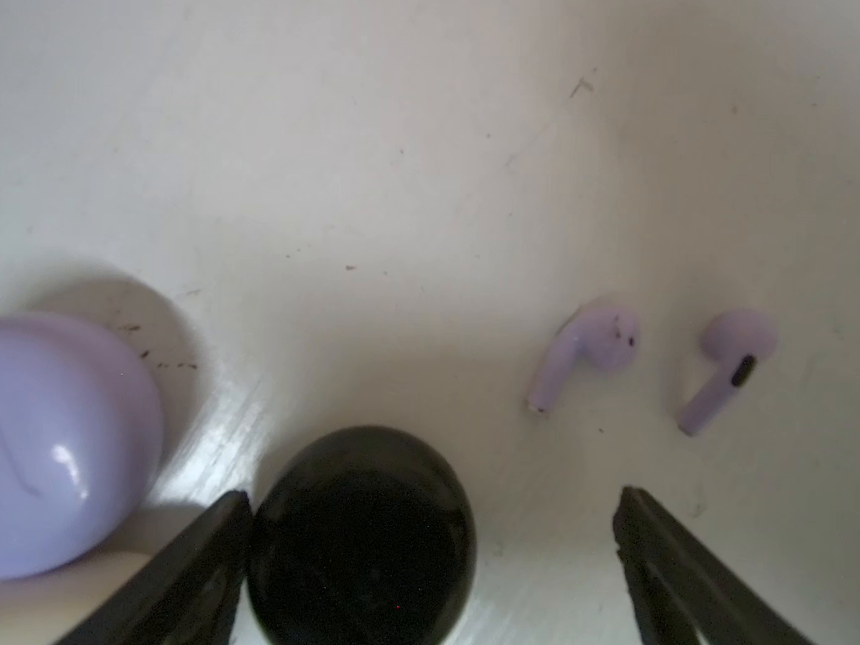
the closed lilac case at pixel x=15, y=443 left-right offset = left by 3.0 in
